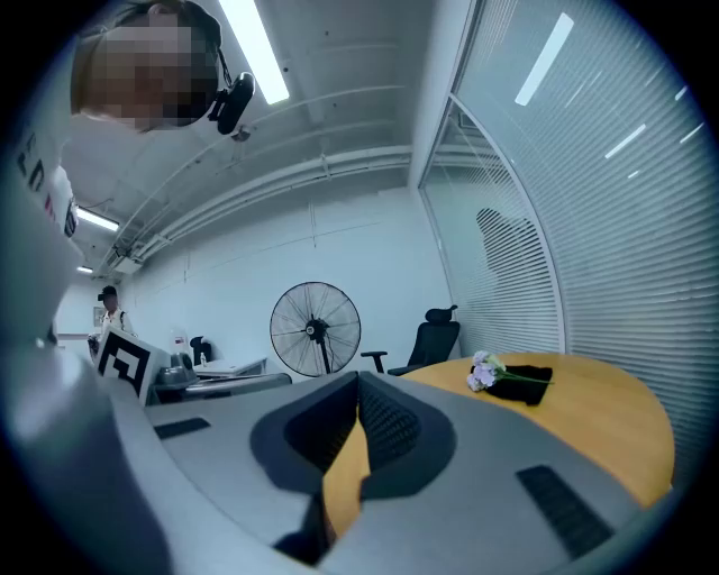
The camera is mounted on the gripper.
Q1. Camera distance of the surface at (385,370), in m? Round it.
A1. around 1.75 m

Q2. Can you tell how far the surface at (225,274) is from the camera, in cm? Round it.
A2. around 205 cm

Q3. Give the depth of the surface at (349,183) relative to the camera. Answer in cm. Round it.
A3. around 216 cm

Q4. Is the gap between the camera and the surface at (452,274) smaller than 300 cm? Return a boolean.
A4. true

